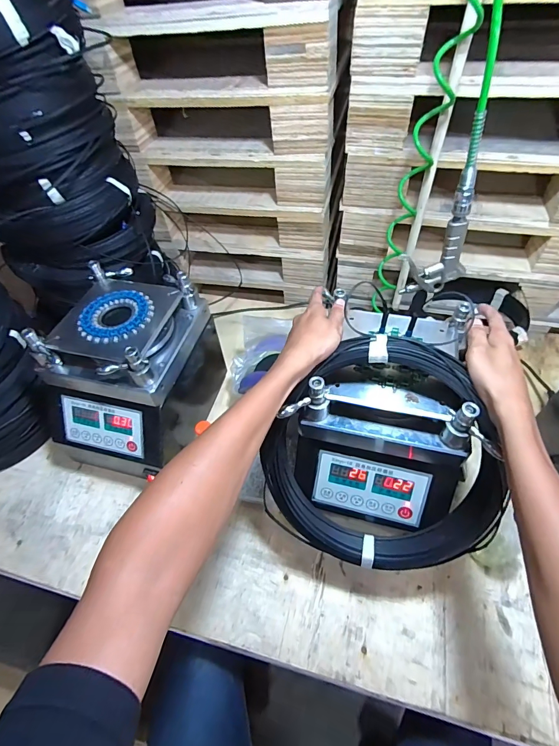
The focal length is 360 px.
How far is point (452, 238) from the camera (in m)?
0.490
